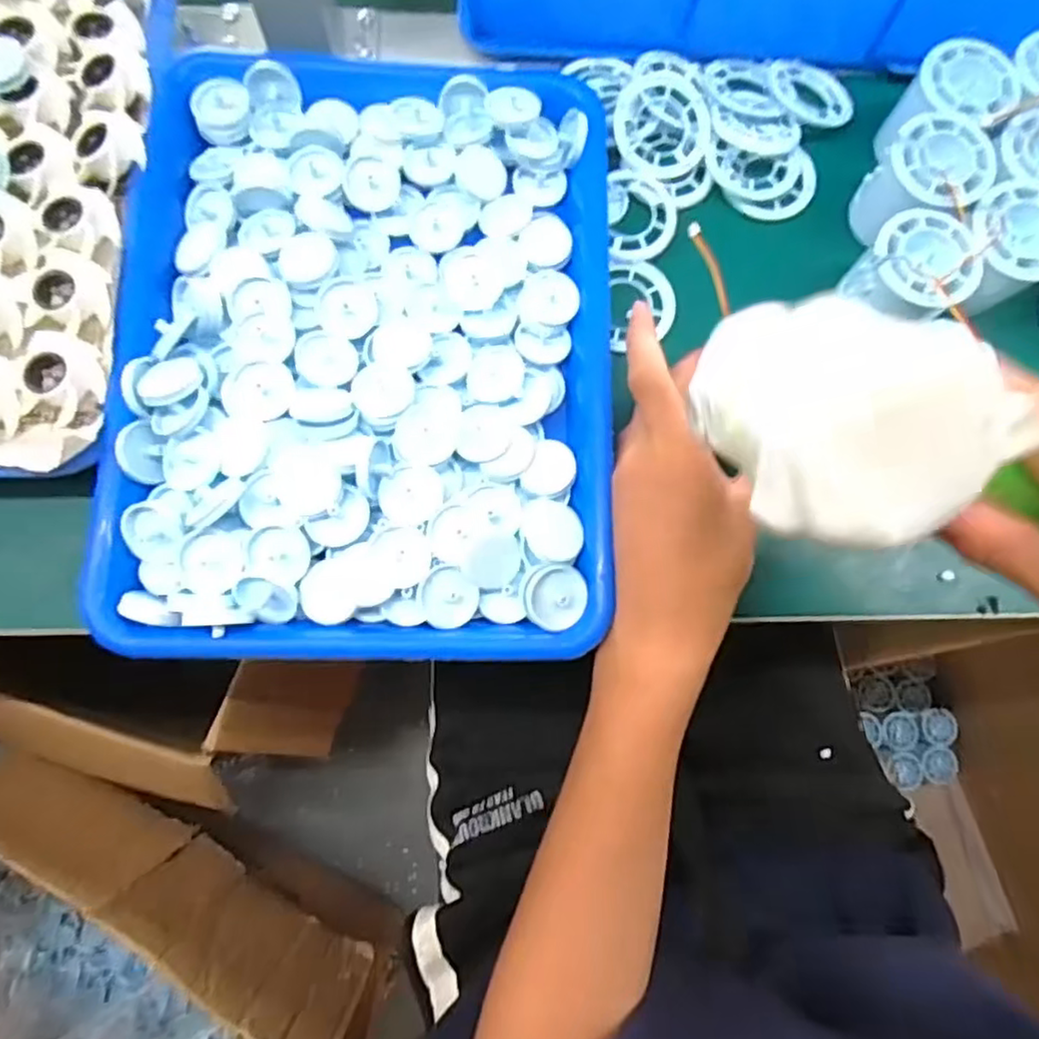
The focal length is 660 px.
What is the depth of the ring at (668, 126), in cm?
39.8
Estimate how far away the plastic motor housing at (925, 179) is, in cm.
37.7
